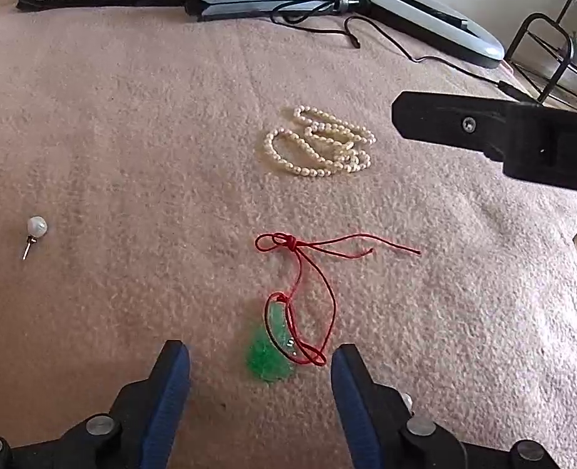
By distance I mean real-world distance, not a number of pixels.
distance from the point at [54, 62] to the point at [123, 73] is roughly 5.7 centimetres
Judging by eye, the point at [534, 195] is 26.2 centimetres from the camera.
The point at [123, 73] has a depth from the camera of 21.9 centimetres.
